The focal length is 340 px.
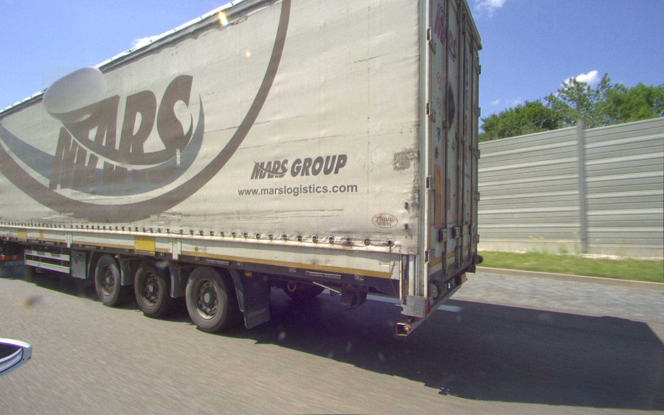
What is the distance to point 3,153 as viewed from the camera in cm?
839

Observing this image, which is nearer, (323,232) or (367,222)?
(367,222)

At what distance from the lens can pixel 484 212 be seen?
3.57 metres

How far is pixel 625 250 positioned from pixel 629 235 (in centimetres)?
43

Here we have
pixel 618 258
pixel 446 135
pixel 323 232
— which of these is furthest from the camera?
pixel 618 258

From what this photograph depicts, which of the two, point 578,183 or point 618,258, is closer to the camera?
point 618,258

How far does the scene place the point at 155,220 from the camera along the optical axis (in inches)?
194

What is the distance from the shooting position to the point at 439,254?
2783 millimetres

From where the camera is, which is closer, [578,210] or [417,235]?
[417,235]

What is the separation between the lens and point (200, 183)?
173 inches

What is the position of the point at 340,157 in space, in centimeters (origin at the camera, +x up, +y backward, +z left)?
(52, -326, -7)

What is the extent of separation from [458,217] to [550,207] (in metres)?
10.5

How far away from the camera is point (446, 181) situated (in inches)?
109

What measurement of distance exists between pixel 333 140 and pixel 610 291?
21.7ft

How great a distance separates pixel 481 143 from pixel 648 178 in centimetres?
998

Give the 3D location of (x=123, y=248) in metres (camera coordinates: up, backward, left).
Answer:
(-0.54, -5.48, 3.38)

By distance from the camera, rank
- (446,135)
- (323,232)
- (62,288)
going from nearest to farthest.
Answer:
(446,135) < (323,232) < (62,288)

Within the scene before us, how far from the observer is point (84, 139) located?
241 inches

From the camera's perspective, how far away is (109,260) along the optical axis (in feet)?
19.9

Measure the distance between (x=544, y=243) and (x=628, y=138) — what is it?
3730 mm

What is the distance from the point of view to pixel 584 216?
418 inches

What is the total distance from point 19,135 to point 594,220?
15679 mm

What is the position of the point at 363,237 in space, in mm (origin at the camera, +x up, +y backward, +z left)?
(-213, -3173, -291)
